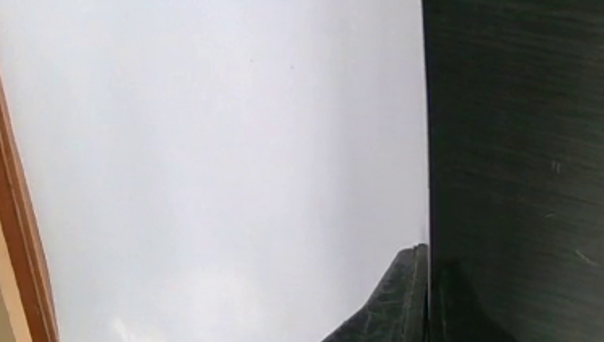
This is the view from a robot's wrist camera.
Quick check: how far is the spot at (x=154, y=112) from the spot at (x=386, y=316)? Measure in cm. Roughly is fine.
around 21 centimeters

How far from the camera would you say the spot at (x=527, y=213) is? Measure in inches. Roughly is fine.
around 9 inches

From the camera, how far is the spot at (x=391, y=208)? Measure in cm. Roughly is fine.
around 25 centimeters

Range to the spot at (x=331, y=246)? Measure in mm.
around 272 millimeters

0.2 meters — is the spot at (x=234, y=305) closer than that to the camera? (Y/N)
N

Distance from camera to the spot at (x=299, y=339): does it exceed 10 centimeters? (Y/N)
Y

